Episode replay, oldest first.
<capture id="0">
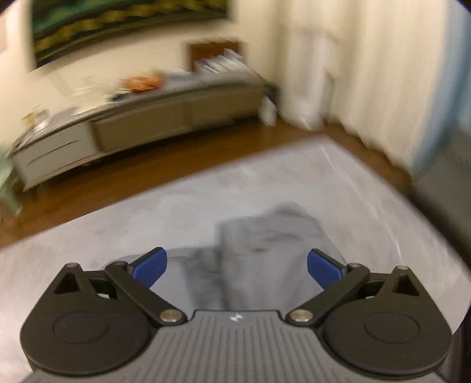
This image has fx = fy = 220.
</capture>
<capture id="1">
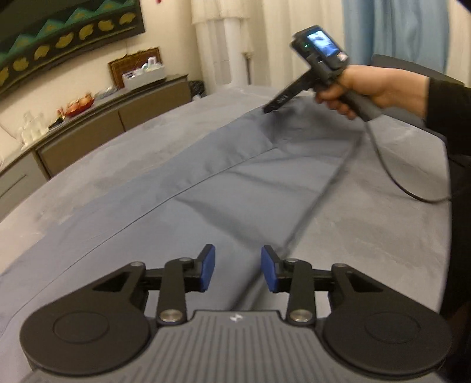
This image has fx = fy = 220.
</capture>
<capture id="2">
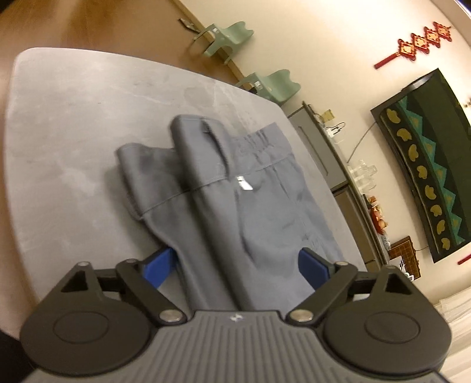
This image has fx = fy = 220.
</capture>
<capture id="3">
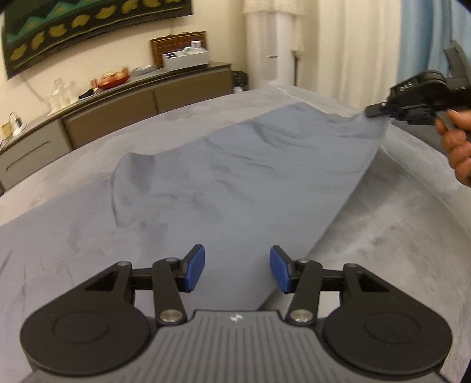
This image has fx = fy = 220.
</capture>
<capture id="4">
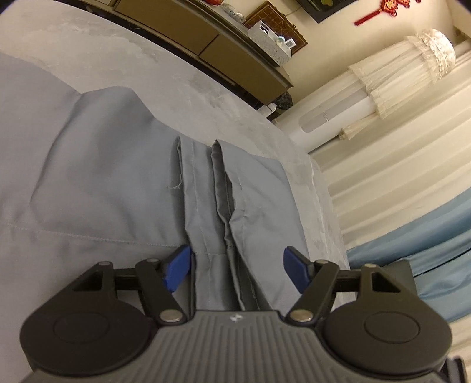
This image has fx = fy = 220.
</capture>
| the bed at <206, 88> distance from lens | 0.3 meters |
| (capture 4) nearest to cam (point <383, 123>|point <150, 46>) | point <150, 46> |
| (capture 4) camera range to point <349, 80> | 1.2 meters |
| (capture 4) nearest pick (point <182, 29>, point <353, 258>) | point <182, 29> |
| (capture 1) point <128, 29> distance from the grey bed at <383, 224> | 1.8 meters |
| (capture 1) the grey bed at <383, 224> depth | 0.2 meters |
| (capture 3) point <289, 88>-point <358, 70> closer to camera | point <289, 88> |
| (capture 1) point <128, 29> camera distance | 1.1 meters |
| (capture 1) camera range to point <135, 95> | 1.2 meters |
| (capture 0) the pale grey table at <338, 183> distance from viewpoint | 0.5 meters |
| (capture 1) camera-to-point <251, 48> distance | 1.5 meters |
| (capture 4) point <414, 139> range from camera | 1.2 meters |
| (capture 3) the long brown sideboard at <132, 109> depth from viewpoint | 1.1 meters |
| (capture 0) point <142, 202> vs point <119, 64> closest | point <142, 202> |
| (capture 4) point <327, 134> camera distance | 1.5 meters |
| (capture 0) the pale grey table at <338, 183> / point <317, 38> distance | 1.3 meters |
